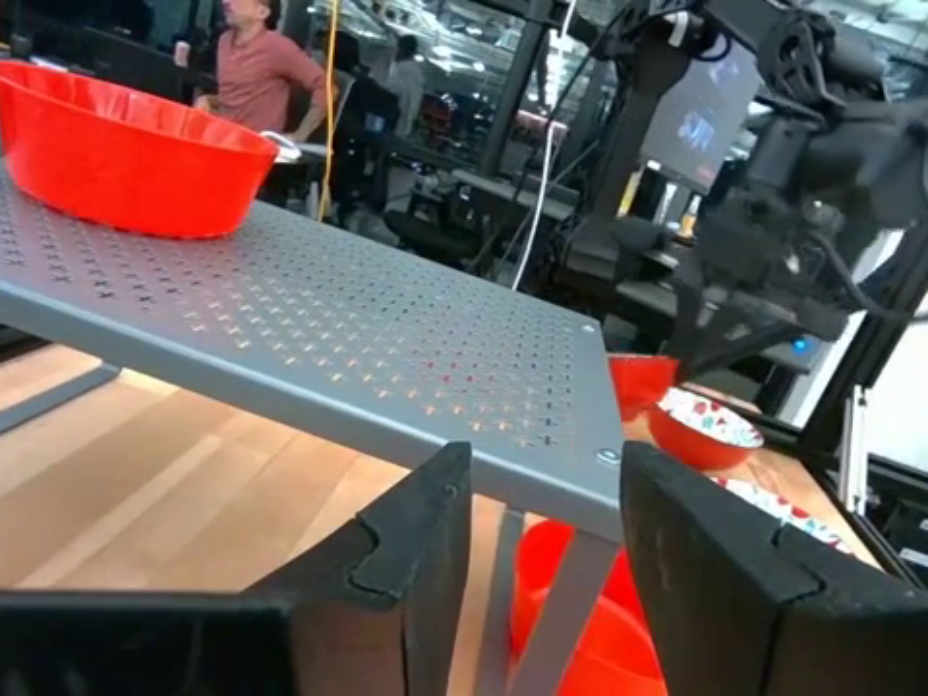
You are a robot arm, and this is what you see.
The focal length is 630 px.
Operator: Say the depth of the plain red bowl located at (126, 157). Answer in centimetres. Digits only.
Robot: 27.2
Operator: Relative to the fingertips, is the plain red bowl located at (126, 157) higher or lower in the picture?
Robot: higher
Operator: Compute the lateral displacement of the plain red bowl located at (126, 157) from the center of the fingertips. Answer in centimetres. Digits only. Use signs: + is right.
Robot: -16.9
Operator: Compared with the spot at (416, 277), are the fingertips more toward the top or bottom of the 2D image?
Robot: bottom
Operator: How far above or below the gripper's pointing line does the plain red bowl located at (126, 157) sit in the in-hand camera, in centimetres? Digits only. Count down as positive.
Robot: -4.3
